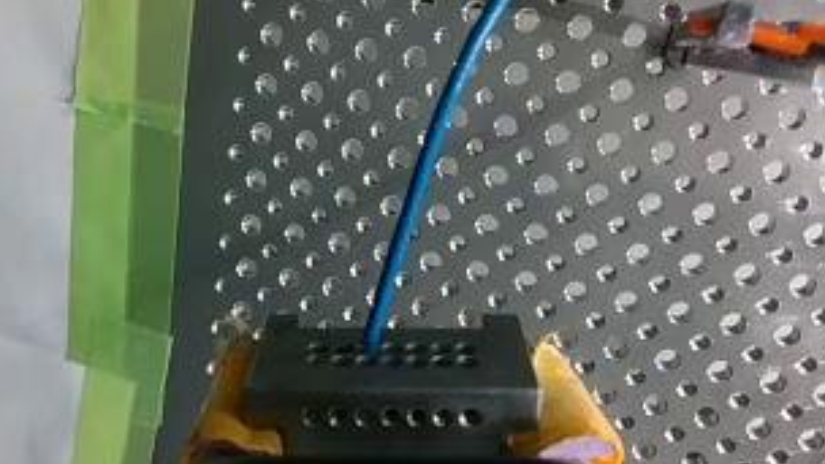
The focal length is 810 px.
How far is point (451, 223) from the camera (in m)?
0.335
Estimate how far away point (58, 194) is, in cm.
37.2
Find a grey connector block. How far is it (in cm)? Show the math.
Location: (392, 364)
Endpoints: (245, 385), (535, 385)
Size in pixels = 535 - 245 = 290 px
True size ~ 4.4 cm
Distance = focal length * true size / size in pixels = 810 * 4.4 / 290 = 12.3 cm
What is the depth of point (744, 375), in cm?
32.4
